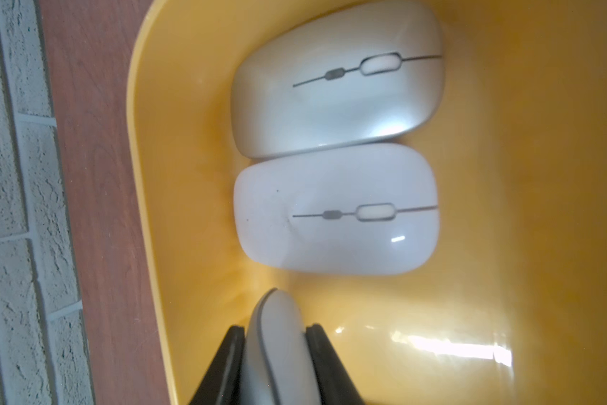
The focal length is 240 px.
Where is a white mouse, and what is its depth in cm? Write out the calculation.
Location: (336, 211)
Edge pixels: (235, 220), (437, 205)
Size in the image = sqrt((437 - 235)^2 + (220 - 205)^2) = 203 px
True size: about 10.6 cm
Depth = focal length * true size / size in the image = 240 * 10.6 / 203 = 12.5 cm
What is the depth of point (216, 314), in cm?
14.8
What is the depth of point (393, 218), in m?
0.10
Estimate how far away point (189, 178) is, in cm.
14.3
